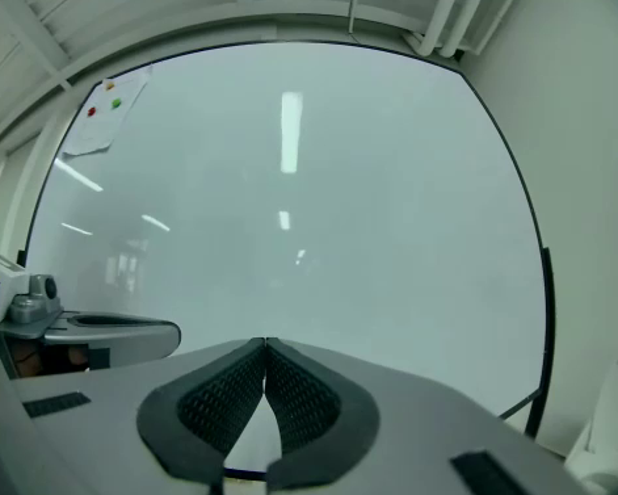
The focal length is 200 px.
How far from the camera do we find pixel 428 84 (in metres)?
0.402

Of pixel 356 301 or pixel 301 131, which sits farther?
pixel 301 131

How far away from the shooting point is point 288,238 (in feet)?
0.858

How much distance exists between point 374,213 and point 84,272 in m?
0.479

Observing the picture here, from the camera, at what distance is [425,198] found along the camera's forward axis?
0.308 m

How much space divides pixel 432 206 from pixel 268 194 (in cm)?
26.2

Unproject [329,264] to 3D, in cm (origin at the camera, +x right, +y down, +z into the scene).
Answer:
(2.7, 2.2, 26.2)

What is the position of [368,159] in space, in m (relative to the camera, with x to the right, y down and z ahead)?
(0.100, -0.141, 0.309)

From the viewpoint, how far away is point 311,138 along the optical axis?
30.5 cm

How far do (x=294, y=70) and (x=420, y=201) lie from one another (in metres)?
0.376

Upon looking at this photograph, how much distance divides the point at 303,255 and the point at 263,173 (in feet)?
0.445

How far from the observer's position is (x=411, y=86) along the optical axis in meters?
0.387

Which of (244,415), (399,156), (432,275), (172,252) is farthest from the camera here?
(399,156)

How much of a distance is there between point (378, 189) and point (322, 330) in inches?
8.54

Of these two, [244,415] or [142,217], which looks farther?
[142,217]

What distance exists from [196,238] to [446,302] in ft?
1.226

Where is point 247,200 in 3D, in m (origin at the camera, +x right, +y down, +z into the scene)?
(-0.086, -0.067, 0.266)

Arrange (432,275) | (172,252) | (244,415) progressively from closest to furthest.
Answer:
(244,415) → (172,252) → (432,275)

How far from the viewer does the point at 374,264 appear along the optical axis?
270 mm

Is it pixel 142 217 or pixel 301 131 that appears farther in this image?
pixel 301 131

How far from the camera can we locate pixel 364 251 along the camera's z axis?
27.2cm

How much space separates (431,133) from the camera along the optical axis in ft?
1.150

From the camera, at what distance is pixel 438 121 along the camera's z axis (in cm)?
36.5
